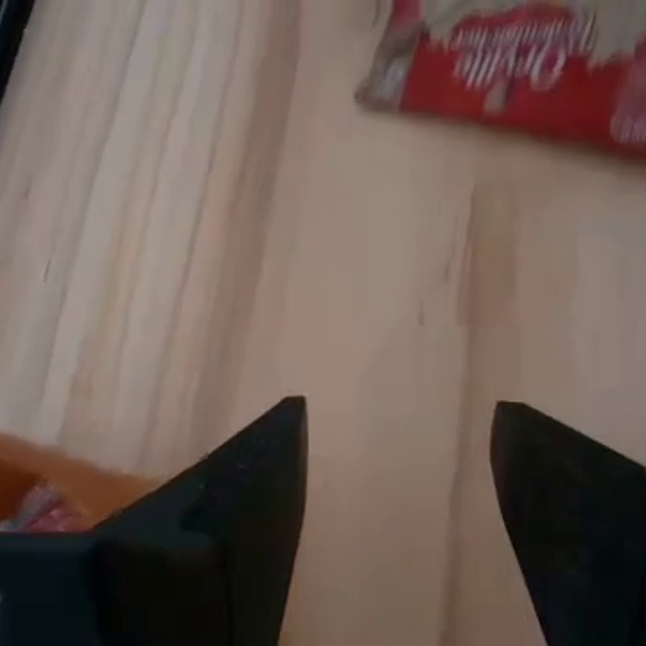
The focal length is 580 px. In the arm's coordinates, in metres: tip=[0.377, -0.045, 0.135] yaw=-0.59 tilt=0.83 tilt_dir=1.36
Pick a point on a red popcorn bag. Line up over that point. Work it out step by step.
Red popcorn bag: pixel (612, 74)
Where the gripper would land: (522, 510)
Gap right in the image ≈ 0.068 m
Gap up in the image ≈ 0.196 m
Image right, in the arm's axes = (cos(yaw), sin(yaw)) = (cos(-0.59), sin(-0.59)) = (0.831, -0.556)
Image up, in the arm's axes = (-sin(yaw), cos(yaw)) = (0.556, 0.831)
Move = gap right · image right + gap up · image up = 0.068 · (0.831, -0.556) + 0.196 · (0.556, 0.831) = (0.165, 0.125) m
Goal = tip + move = (0.377, -0.045) + (0.165, 0.125) = (0.542, 0.080) m
Length of the move = √(0.165² + 0.125²) = 0.207 m
Lined up before moving (within 0.02 m)? 0.207 ≥ 0.02, so no
